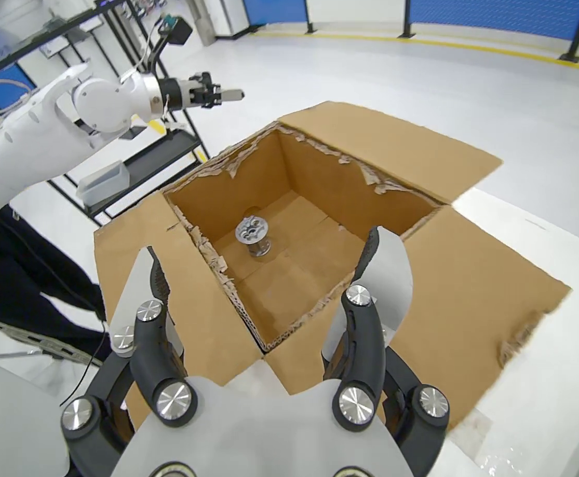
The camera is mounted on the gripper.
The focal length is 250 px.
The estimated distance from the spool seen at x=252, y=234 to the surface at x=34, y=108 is 356mm.
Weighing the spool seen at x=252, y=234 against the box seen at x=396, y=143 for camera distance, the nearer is the box.
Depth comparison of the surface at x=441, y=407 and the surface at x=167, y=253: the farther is the surface at x=167, y=253.
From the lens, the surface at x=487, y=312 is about 200mm away.
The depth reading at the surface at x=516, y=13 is 1776mm.
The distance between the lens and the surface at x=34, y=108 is 304mm.
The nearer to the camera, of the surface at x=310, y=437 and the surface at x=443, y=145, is the surface at x=310, y=437.
